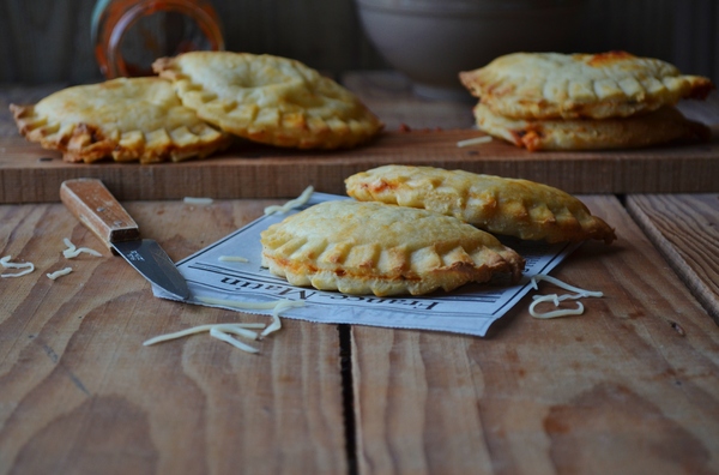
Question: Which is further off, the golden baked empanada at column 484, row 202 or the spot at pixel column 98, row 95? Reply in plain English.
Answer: That would be the spot at pixel column 98, row 95.

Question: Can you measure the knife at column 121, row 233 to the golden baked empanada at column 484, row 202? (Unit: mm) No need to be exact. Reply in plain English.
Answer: Just about 186mm.

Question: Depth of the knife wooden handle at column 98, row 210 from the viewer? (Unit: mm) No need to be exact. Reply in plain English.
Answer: 728mm, roughly.

